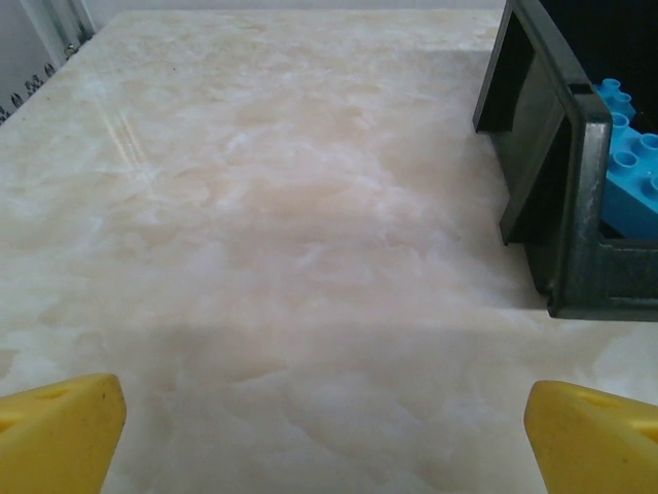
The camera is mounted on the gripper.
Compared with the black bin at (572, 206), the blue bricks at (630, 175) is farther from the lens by 26 mm.
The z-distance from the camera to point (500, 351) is 160 mm.
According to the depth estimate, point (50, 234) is 213 mm from the camera.
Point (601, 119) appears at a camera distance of 126 mm.
